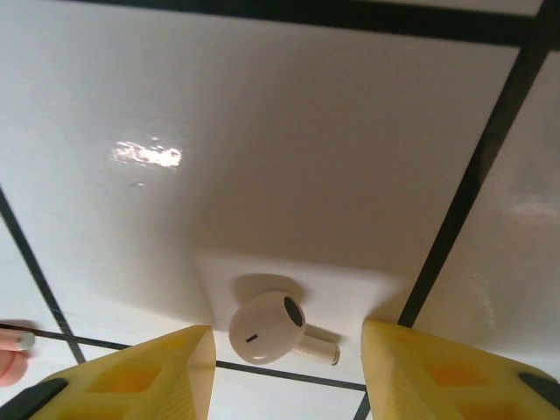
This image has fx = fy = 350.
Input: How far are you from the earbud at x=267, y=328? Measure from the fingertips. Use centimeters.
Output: Roughly 1.4 cm.
